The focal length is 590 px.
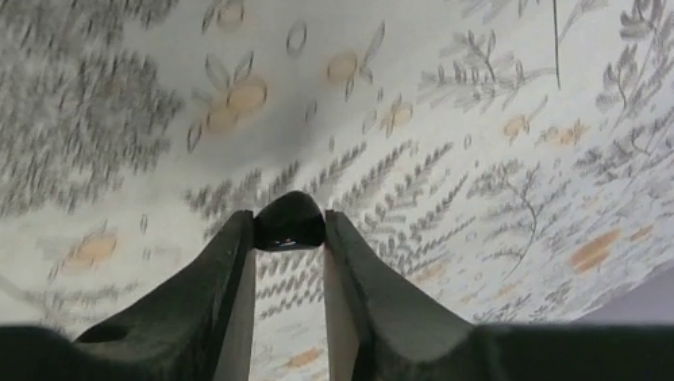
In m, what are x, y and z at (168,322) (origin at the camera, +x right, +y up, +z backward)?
(-0.022, -0.017, -0.077)

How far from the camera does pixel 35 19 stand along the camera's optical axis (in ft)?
0.301

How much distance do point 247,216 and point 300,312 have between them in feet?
0.432

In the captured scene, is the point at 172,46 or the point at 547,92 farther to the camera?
the point at 547,92

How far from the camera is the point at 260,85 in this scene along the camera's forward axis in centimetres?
13.0

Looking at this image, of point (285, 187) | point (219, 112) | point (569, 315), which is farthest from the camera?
point (569, 315)

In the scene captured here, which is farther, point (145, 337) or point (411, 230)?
point (411, 230)

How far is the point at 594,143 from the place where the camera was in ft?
0.827

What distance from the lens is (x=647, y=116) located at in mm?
254

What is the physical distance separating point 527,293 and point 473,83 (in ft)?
0.950

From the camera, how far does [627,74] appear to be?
0.211 metres

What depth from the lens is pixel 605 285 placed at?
53.3cm

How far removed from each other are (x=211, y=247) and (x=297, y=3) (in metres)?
0.051

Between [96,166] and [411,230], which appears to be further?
[411,230]

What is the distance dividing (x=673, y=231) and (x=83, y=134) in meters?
0.476

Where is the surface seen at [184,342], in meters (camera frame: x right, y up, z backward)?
(-0.017, -0.017, -0.066)

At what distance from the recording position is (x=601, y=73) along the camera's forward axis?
20.2cm

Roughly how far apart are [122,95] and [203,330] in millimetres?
60

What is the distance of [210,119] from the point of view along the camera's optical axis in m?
0.131

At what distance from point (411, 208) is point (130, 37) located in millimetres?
139

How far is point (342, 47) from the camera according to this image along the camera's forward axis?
132 millimetres

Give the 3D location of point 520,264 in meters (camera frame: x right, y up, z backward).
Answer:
(0.105, -0.042, -0.351)

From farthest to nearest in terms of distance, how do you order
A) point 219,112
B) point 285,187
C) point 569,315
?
point 569,315 → point 285,187 → point 219,112
